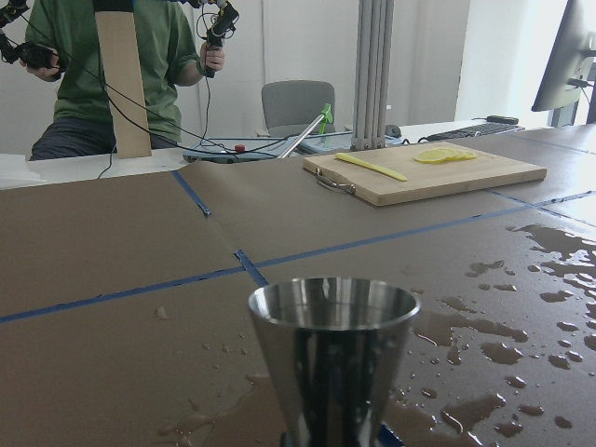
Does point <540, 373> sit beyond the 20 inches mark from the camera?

No.

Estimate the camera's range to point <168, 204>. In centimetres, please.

Approx. 59.4 centimetres.

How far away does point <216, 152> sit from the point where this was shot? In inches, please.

Approx. 47.2 inches.

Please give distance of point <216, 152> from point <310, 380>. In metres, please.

Approx. 1.100 metres.

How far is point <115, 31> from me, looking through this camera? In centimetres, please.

Approx. 115.8 centimetres.

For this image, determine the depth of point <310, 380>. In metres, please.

Approx. 0.156 metres.

